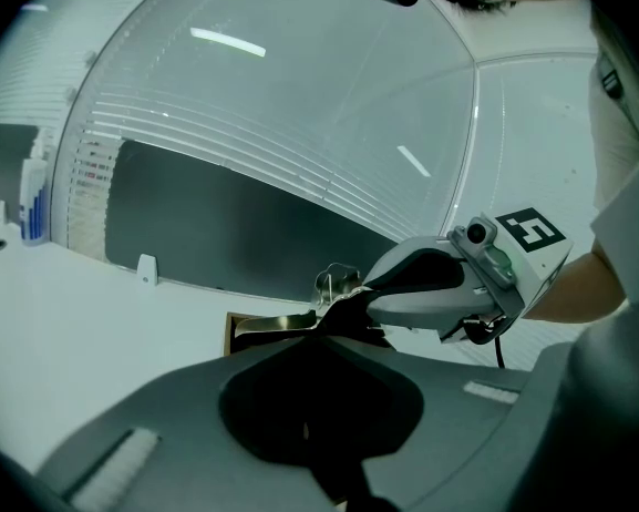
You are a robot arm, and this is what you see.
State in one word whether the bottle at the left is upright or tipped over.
Upright
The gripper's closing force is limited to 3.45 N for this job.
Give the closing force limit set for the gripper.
3.45 N
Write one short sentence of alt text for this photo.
A wide-angle wrist view shows a hand-held gripper with a square black-and-white marker working over a white table.
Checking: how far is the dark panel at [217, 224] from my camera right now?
roughly 30.1 cm
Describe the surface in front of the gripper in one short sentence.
It is a plain white tabletop with a dark grey panel standing along its back edge.
